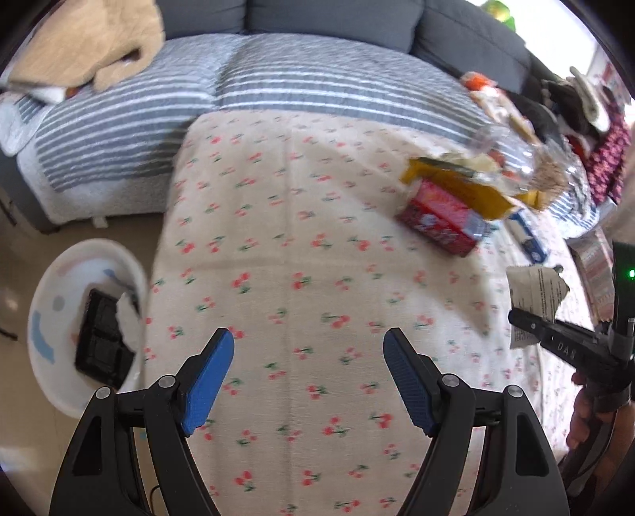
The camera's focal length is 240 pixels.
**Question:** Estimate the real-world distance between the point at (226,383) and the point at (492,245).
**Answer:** 330 millimetres

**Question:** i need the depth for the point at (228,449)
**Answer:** 123 millimetres

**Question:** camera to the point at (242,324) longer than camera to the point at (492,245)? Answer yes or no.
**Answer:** no

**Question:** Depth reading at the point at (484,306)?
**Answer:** 207 millimetres

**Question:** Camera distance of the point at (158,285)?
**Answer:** 172 millimetres

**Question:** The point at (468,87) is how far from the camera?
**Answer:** 514 millimetres

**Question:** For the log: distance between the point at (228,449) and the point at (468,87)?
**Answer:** 1012 millimetres

